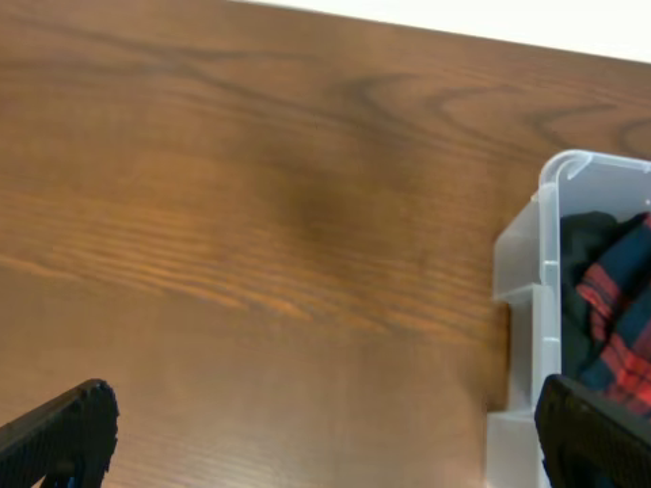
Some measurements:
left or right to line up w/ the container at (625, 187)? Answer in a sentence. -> To bring the tool in line with the container at (625, 187), nudge it right.
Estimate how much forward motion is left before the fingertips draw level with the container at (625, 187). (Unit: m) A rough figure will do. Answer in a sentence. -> The gripper's remaining advance to be level with the container at (625, 187) is 0.24 metres.
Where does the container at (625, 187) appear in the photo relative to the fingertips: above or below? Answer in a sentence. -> In the photo, the container at (625, 187) is above the fingertips.
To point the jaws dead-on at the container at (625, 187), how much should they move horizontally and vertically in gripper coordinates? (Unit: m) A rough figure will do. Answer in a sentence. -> To line the gripper up with the container at (625, 187) in its own frame, it should move 0.23 metres right and 0.03 metres down.
